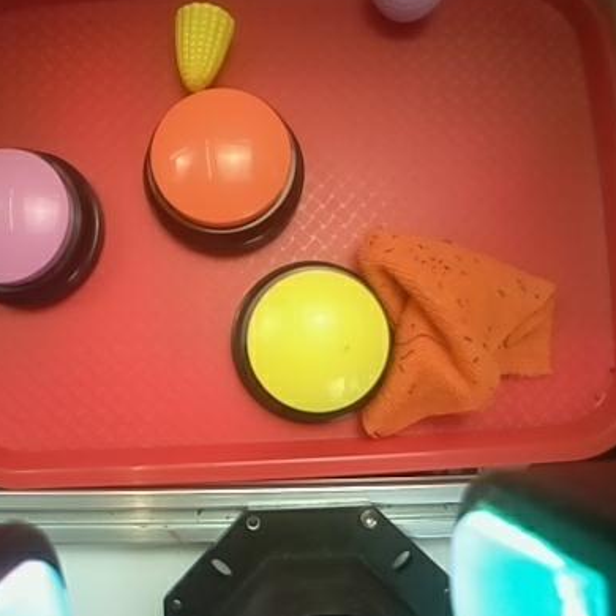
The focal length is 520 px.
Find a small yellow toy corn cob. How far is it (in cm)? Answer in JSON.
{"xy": [204, 26], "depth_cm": 26.9}
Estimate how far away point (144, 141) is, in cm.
29.2
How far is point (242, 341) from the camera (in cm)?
26.5
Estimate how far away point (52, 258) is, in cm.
25.8
